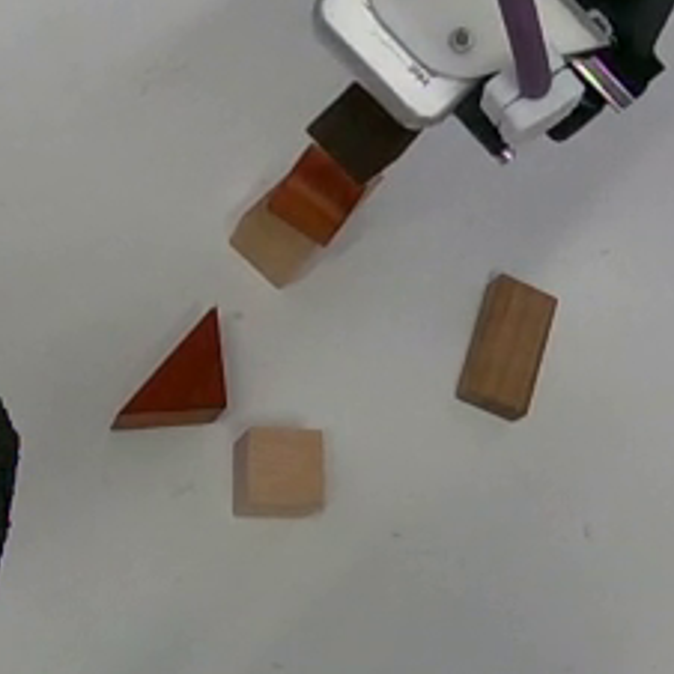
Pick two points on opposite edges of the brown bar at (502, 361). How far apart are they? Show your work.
Physical size ≈ 6.1 cm
Opposite edges: (488, 411), (525, 285)
Apparent size = √((525 - 488)² + (411 - 285)²) = 131 px
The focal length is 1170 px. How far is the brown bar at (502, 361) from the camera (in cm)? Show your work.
Depth = focal length × physical size / apparent size = 1170 × 6.1 / 131 = 54.5 cm
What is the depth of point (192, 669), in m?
0.442
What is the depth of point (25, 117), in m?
0.493
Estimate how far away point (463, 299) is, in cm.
53.3
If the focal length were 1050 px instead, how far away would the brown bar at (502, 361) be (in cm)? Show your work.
Depth = focal length × physical size / apparent size = 1050 × 6.1 / 131 = 48.9 cm
